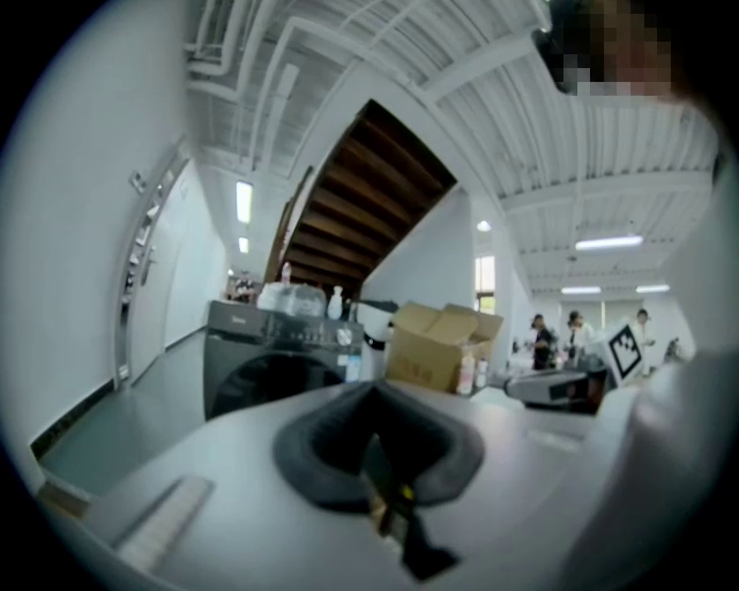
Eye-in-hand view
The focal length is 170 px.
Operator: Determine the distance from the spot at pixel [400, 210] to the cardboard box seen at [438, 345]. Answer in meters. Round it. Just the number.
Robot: 1.6
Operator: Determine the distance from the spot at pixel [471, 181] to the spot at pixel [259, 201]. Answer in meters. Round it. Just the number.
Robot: 3.0
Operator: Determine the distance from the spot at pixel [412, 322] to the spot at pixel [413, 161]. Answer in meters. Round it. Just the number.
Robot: 1.5
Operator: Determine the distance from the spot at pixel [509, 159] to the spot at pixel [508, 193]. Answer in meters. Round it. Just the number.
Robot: 0.6
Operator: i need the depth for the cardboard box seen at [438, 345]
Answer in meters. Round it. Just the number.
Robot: 0.9
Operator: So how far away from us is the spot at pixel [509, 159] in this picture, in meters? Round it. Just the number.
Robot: 1.2
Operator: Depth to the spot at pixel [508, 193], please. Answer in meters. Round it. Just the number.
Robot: 1.7
